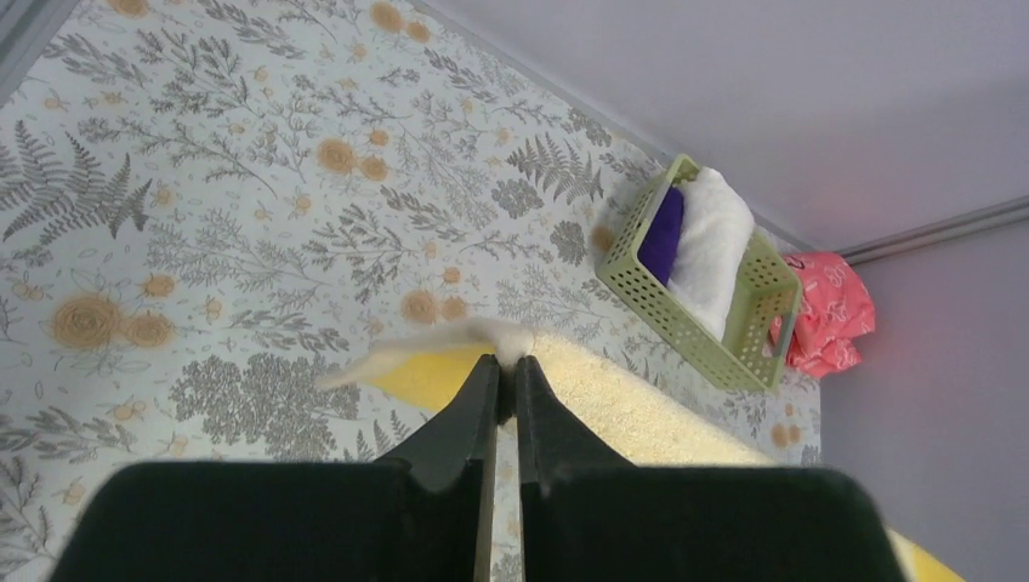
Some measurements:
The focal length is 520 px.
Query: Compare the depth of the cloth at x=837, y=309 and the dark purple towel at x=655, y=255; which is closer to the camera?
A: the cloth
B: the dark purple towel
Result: B: the dark purple towel
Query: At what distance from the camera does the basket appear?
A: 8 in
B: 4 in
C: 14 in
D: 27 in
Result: D: 27 in
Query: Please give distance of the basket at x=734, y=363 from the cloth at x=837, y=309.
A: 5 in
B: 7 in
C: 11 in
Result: C: 11 in
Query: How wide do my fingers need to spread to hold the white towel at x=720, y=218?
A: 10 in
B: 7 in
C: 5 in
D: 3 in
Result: D: 3 in
